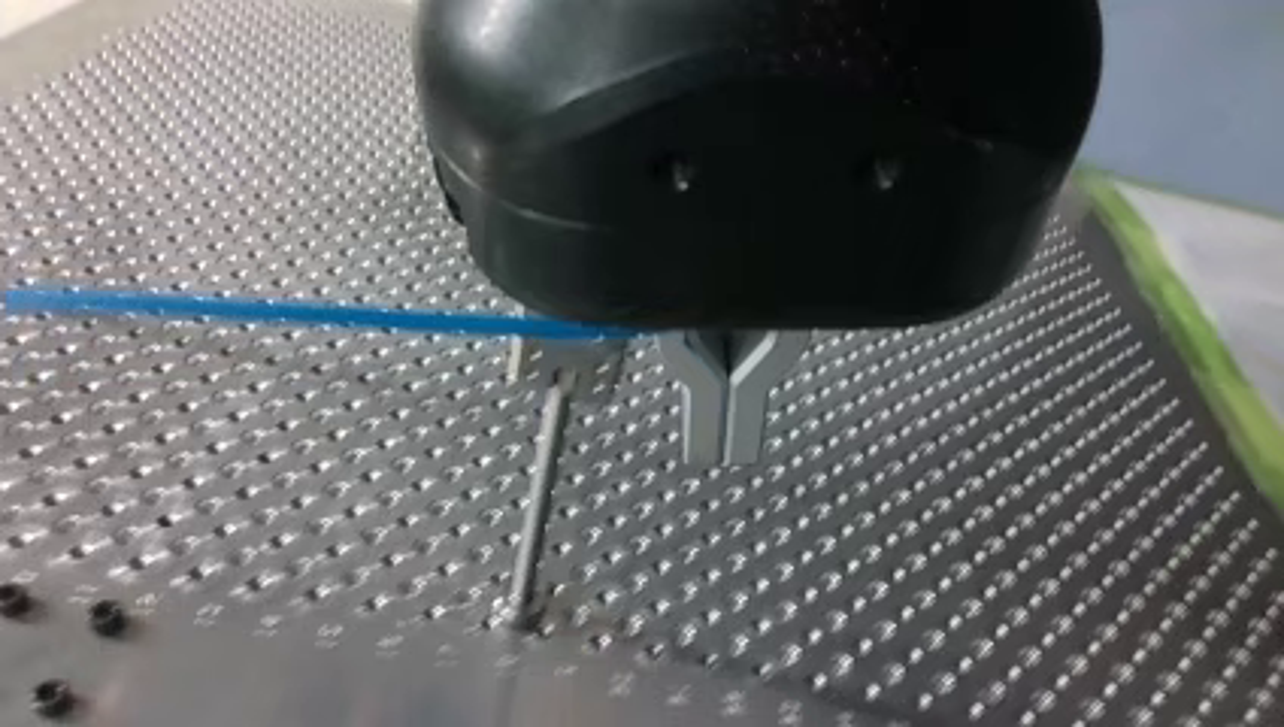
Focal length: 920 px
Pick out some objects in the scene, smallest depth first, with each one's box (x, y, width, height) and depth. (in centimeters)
metal rod: [506, 373, 69, 257]; 27.6 cm
black screw: [0, 582, 33, 36]; 29.4 cm
black screw: [88, 600, 39, 36]; 29.5 cm

